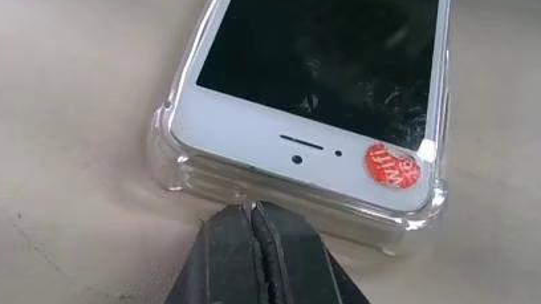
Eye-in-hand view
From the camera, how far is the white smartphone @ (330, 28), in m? It's about 0.120 meters away.
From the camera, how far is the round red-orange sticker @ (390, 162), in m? It's about 0.104 meters away.
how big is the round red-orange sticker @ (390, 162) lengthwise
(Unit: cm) About 1.1 centimeters, I think.
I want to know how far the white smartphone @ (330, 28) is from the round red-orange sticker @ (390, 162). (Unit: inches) Just about 1.4 inches.
